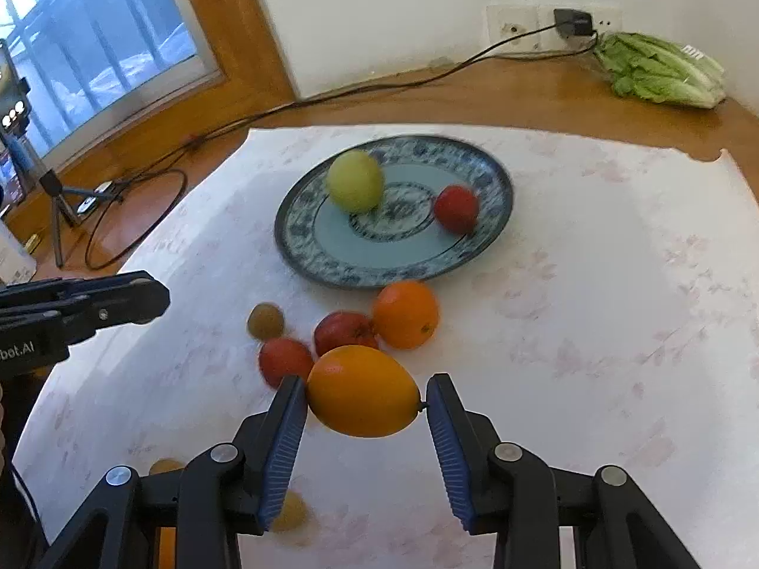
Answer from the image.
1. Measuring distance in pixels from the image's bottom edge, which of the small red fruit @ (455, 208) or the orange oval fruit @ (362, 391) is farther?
The small red fruit.
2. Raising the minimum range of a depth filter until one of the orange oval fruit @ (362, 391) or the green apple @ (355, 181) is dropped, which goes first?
The orange oval fruit.
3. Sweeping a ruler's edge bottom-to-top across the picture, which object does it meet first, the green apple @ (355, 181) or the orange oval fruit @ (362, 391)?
The orange oval fruit.
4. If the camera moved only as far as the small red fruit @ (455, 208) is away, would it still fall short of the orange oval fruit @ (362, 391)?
No.
